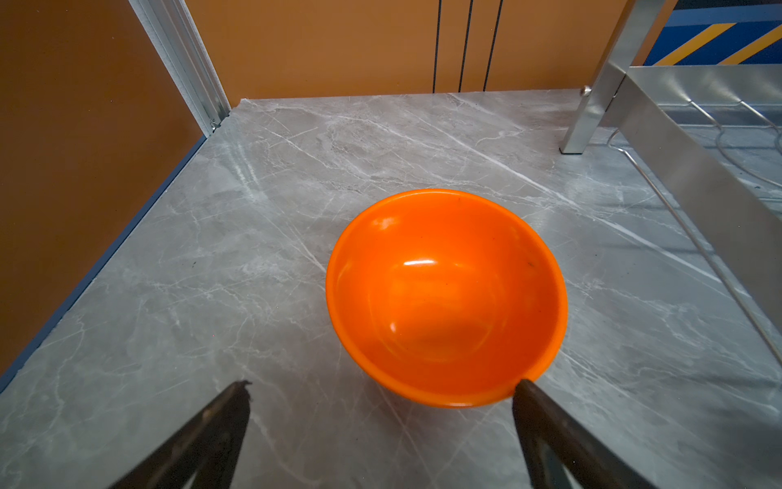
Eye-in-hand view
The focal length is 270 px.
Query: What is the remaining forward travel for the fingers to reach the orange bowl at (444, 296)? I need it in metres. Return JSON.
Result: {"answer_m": 0.068}
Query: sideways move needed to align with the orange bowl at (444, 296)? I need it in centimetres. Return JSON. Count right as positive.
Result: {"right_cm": 3.6}
